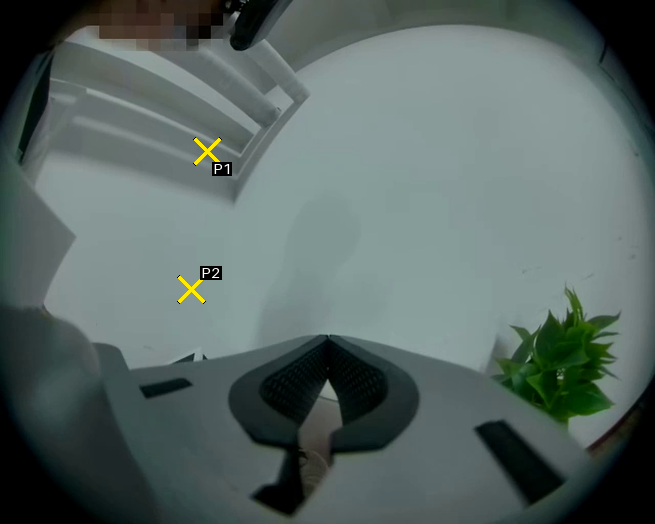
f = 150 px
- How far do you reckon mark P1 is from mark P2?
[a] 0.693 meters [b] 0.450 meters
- a
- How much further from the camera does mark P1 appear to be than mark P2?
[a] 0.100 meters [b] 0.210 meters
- a
